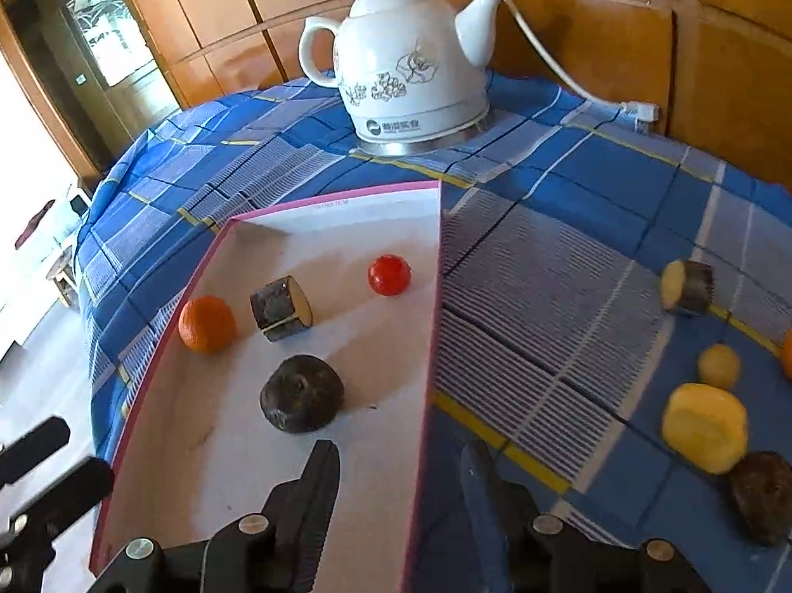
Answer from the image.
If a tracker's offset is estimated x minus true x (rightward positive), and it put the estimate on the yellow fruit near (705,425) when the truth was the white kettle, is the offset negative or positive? positive
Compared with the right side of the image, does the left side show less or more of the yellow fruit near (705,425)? less
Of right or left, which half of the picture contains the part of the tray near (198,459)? left
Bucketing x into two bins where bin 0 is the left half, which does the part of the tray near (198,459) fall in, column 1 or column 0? column 0
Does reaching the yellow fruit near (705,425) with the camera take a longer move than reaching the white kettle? no
